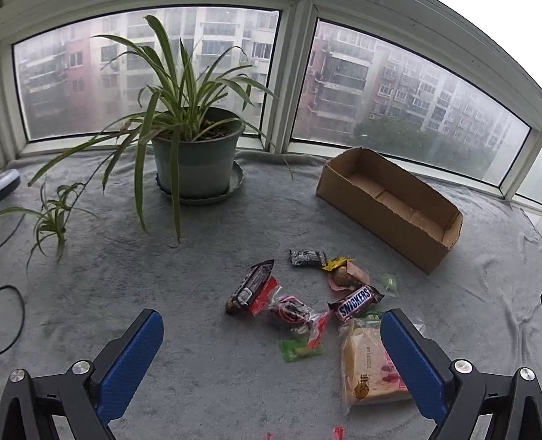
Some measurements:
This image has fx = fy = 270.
Quick one: depth of pixel [182, 329]? (Unit: millimeters) Roughly is fine.
Approximately 254mm.

Compare the depth of pixel [114, 79] and pixel [135, 294]. Which is farther?
Pixel [114, 79].

Say how far pixel [207, 264] is from pixel [135, 294]. (Unit: millimeters) Roughly is fine.
Approximately 99mm.

Check: pixel [372, 211] nearer than 900mm to camera? True or false?
True.

Tell me how far into the scene pixel [309, 61] sits, measured from the camera. (Unit: millimeters) Roughly is fine.
Approximately 457mm.

Pixel [182, 329] to pixel [114, 79], how far? (Unit: millimeters) Roughly is fine.
Approximately 506mm.

Looking at this photo, what's the depth of pixel [433, 334]? (Unit: millimeters) Roughly is fine.
Approximately 286mm.

